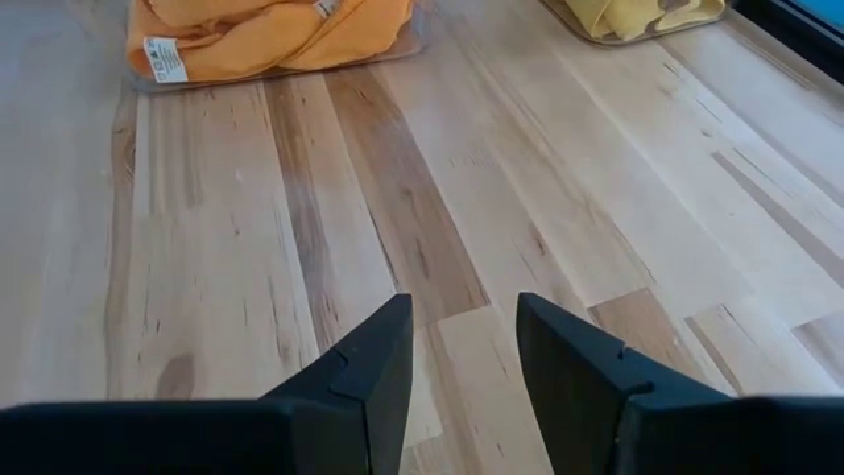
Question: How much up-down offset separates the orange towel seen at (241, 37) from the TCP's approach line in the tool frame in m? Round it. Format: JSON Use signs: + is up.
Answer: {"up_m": 0.08}

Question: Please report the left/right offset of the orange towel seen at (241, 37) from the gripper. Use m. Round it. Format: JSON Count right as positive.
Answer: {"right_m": -0.14}

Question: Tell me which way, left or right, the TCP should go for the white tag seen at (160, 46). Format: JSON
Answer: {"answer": "left"}

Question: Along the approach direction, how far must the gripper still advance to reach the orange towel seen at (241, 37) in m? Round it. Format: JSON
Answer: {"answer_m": 0.23}

